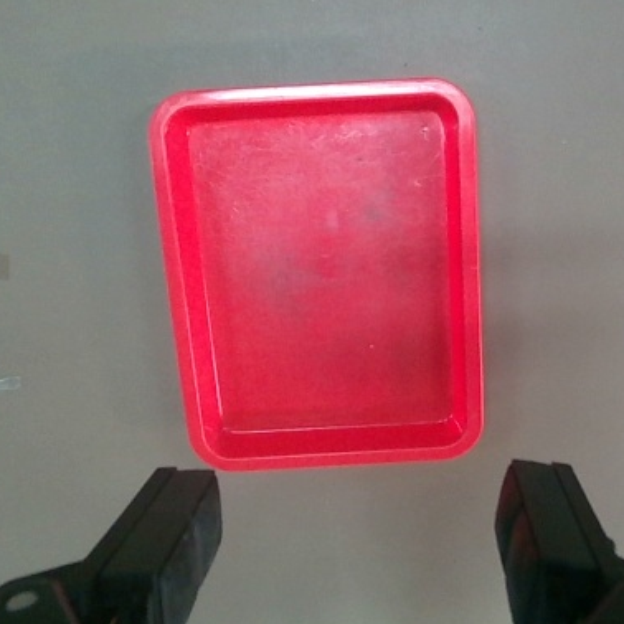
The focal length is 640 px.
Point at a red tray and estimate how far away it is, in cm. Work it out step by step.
Location: (319, 207)
Edges: (310, 87), (330, 462)
Span in the image = sqrt((330 - 310)^2 + (462 - 87)^2) = 376 px
Actual span: about 32.6 cm
Distance = focal length * actual span / span in the image = 640 * 32.6 / 376 = 55.5 cm
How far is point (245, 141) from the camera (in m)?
0.542
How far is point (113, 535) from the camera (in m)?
0.169
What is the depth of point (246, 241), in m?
0.560
